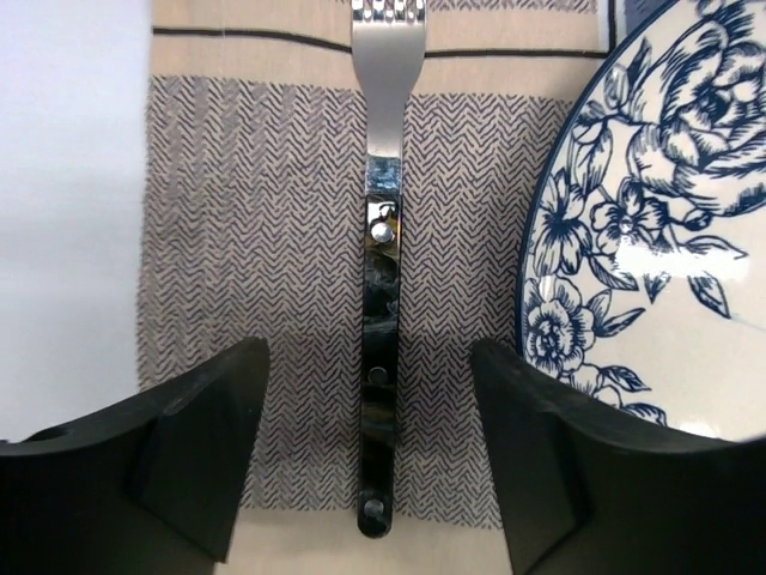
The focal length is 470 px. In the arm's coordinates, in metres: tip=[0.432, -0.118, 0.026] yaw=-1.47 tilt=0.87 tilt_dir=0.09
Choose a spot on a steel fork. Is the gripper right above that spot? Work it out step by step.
Steel fork: at (381, 300)
Spot straight below the gripper: (368, 345)
Error right in the image ≈ 0.004 m
Error up in the image ≈ 0.015 m
Image right, in the arm's axes = (cos(yaw), sin(yaw)) = (cos(-1.47), sin(-1.47)) = (0.101, -0.995)
Image up, in the arm's axes = (-sin(yaw), cos(yaw)) = (0.995, 0.101)
Move = error right × image right + error up × image up = 0.004 × (0.101, -0.995) + 0.015 × (0.995, 0.101) = (0.015, -0.002) m
Goal = tip + move = (0.432, -0.118) + (0.015, -0.002) = (0.447, -0.120) m
Distance to move = √(0.015² + (-0.002)²) = 0.015 m
Lined up (within 0.02 m)? 0.015 < 0.02, so yes
